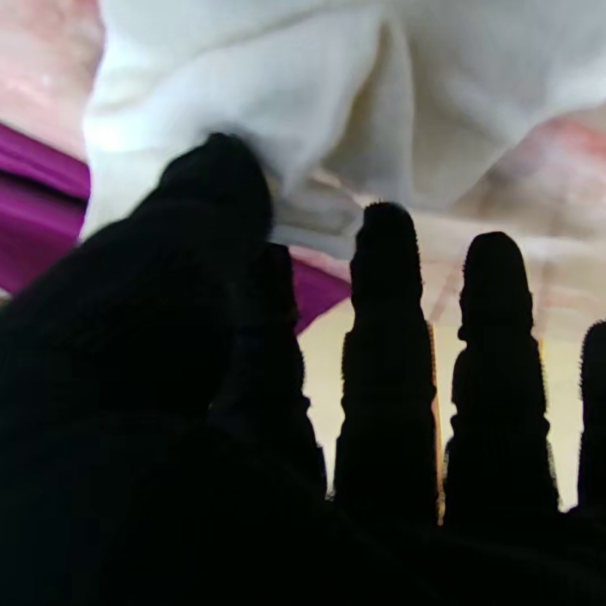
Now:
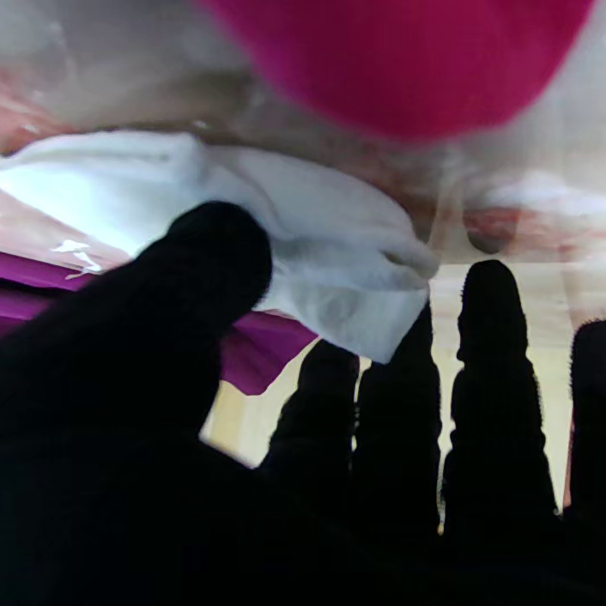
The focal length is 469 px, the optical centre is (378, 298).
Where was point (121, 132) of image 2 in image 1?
out of view
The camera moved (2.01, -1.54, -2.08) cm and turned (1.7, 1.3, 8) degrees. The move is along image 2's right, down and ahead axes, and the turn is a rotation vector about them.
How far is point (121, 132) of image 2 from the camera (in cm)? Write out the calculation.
In image 1: out of view, so can't triangulate
Depth by eye ≈ 9.2 cm
